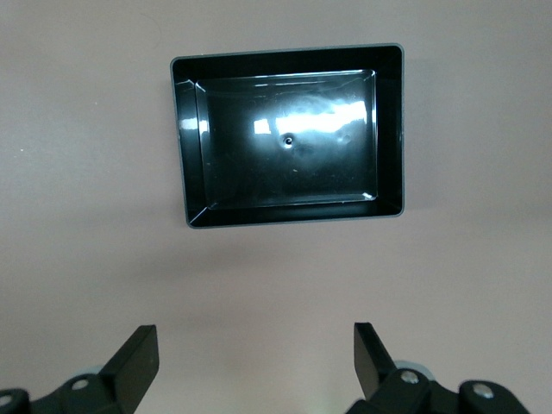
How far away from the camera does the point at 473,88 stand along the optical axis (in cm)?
54.4

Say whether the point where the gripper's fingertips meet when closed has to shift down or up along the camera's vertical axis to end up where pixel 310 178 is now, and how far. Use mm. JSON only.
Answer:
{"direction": "up", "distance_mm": 111}

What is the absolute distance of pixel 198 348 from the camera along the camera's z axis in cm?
63.0

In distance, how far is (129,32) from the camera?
0.533m

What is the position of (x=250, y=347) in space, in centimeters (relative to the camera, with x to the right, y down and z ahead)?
(-5.2, 26.2, 62.8)

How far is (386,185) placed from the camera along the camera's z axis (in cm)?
53.8

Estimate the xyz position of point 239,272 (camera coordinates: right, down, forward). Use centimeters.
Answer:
(-7.0, 11.5, 60.3)

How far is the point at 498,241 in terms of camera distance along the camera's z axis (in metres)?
0.588

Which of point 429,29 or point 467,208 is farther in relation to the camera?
point 467,208

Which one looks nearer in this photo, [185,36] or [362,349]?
[362,349]

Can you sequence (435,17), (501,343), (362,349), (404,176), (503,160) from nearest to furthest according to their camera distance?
1. (362,349)
2. (404,176)
3. (435,17)
4. (503,160)
5. (501,343)

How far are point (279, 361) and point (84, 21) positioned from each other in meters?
0.678

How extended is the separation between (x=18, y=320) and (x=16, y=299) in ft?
0.135

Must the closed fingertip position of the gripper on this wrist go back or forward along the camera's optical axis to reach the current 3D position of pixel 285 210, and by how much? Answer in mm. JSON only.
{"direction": "forward", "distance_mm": 393}

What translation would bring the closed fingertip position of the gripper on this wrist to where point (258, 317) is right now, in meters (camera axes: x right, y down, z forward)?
(-0.026, 0.143, 0.454)

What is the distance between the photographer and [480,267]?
1.959ft

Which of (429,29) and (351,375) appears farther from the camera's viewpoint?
(351,375)

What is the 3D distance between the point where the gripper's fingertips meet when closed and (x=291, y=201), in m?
0.424

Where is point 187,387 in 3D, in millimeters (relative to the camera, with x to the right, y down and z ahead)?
(-176, 349, 644)

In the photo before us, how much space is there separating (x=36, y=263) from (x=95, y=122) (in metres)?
0.281

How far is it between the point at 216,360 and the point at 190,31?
0.583 m

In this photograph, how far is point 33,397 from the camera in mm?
648

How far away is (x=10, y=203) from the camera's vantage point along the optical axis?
58.2 cm

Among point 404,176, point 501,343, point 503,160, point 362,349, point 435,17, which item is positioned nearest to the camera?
point 362,349

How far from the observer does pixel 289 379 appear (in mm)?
639

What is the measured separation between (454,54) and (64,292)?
2.616 feet

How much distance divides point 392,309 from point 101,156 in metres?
0.584
